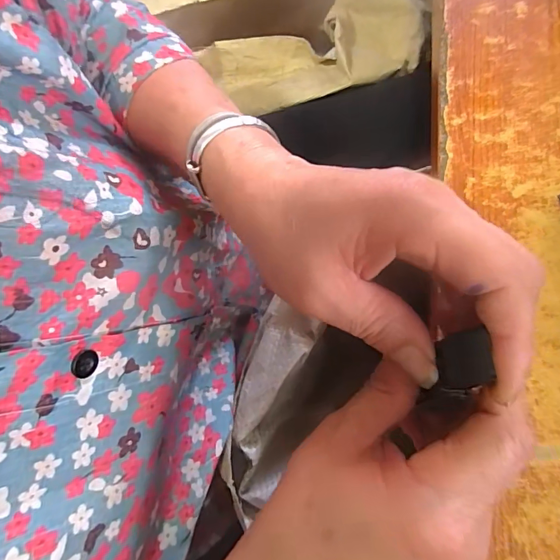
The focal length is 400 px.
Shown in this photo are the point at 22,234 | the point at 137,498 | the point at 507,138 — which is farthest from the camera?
the point at 507,138

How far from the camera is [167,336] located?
230 mm

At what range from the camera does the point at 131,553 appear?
8.82 inches

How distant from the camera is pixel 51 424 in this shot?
0.581 feet

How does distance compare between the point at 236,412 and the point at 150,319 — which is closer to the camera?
the point at 150,319

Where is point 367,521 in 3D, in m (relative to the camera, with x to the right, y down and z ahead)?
(0.031, 0.083, 0.148)

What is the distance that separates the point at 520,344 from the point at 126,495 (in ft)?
0.607

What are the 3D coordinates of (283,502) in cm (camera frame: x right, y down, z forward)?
(0.2, 9.0, 17.6)

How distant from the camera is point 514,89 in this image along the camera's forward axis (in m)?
0.243

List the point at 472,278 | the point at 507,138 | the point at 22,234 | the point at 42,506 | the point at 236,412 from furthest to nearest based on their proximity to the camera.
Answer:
the point at 236,412 > the point at 507,138 > the point at 42,506 > the point at 22,234 > the point at 472,278

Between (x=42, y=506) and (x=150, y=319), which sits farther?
(x=150, y=319)

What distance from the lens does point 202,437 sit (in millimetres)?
296

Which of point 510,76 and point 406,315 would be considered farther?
point 510,76

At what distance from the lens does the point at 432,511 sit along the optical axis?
0.141 m

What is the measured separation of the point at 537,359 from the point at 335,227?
15.0cm

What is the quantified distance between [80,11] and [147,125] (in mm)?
83

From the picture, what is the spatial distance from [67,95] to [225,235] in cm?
13.5

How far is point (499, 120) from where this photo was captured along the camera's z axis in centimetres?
24.2

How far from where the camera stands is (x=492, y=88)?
0.808ft

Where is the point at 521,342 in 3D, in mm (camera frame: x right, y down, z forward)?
(81, 20, 133)

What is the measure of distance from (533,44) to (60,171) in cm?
29.6

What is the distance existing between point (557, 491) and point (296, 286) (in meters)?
0.173

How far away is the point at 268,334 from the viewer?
1.116 ft
